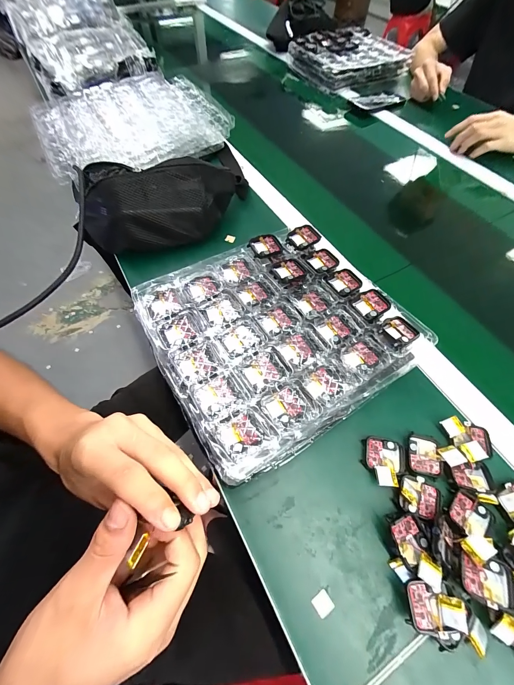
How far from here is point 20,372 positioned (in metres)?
0.334

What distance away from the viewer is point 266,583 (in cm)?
26.9

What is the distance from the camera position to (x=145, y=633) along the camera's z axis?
0.159 meters

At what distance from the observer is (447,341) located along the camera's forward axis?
1.515 ft

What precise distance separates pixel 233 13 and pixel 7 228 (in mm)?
1440

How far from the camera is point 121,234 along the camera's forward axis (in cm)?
43.9

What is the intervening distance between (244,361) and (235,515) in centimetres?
16.6

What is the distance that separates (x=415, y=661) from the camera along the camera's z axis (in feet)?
0.802

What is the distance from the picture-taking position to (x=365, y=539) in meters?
0.288

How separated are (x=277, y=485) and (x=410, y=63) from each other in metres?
1.153

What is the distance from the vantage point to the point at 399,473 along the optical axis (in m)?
0.308

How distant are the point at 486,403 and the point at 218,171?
0.534m

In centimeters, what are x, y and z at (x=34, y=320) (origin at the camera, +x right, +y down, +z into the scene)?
(-95.8, -9.5, 120.4)

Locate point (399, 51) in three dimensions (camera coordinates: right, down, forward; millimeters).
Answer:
(410, -834, 802)

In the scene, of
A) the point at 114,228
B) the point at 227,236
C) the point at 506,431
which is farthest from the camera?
the point at 227,236

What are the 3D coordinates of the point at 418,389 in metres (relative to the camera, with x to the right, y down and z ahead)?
(0.205, 0.060, 0.357)

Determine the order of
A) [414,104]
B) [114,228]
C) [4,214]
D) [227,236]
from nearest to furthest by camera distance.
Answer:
1. [114,228]
2. [227,236]
3. [414,104]
4. [4,214]

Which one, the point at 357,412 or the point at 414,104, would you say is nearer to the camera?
the point at 357,412

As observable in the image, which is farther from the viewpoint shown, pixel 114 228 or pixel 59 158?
pixel 59 158

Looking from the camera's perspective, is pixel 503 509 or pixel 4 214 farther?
pixel 4 214

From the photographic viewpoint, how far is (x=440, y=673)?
0.242 m

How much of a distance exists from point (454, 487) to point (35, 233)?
2.043 m

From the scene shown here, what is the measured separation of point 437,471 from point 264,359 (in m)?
0.229
